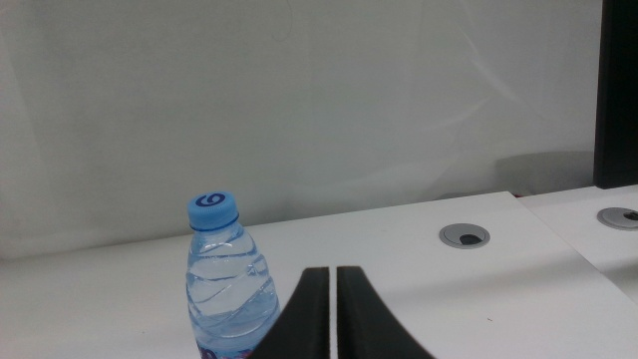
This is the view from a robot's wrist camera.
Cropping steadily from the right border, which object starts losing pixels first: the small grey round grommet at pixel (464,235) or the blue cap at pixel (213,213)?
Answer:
the small grey round grommet
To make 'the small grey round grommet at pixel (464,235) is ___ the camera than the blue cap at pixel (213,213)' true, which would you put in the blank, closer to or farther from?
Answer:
farther from
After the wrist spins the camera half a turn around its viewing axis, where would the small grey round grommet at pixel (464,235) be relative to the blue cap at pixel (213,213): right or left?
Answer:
left
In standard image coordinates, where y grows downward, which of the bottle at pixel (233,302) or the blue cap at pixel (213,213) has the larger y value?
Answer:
the bottle
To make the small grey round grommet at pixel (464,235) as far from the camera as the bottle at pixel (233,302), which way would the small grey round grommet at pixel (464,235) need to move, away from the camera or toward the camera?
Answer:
toward the camera
